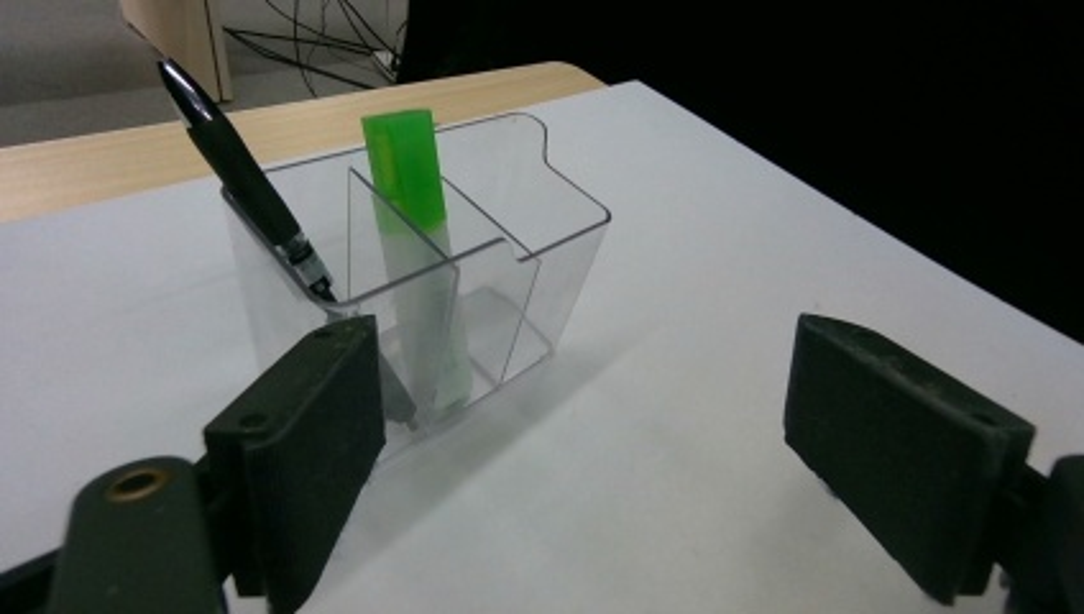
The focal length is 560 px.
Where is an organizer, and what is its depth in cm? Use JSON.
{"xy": [469, 287], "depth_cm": 17.8}
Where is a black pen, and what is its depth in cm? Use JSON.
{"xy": [254, 198], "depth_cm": 15.7}
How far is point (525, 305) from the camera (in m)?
0.217
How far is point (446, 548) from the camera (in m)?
0.203
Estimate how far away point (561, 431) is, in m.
0.251
